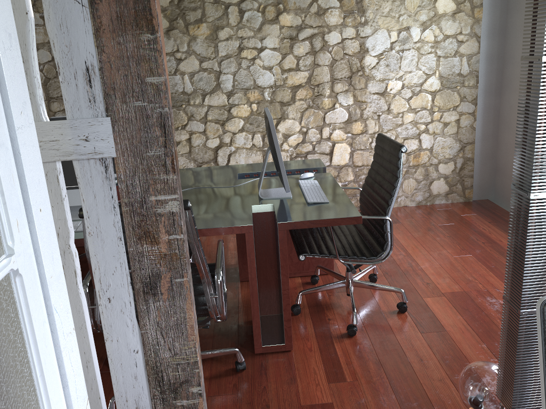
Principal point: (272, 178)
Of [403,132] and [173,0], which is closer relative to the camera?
[173,0]

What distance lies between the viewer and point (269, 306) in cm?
277

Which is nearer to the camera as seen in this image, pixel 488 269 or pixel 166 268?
pixel 166 268

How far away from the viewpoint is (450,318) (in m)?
2.72

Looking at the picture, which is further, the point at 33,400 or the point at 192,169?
the point at 192,169

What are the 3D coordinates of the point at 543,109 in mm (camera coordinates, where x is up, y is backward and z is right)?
(196, -1345, 769)

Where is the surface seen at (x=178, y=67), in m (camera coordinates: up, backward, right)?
(0.96, -4.12, -0.82)

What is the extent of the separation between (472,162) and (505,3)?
57.0 inches

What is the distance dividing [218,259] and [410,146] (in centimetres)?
288

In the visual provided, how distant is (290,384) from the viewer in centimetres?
227

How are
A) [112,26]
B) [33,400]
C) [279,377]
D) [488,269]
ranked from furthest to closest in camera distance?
[488,269] > [279,377] > [112,26] > [33,400]

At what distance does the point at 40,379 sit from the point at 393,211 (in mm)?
3801

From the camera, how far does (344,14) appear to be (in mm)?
4095

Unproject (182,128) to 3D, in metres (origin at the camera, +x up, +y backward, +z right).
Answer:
(0.45, -4.26, -0.82)

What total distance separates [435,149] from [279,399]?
9.95 ft

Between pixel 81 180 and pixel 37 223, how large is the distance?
375 mm

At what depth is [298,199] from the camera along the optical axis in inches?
104

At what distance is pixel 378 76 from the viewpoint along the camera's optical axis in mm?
4256

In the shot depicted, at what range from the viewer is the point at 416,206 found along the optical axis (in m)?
4.59

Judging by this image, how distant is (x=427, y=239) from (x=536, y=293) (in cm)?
233

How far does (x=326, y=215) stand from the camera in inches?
93.5

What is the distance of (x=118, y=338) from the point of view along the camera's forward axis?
1.57 m

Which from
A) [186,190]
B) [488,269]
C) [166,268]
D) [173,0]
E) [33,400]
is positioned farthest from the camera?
[173,0]
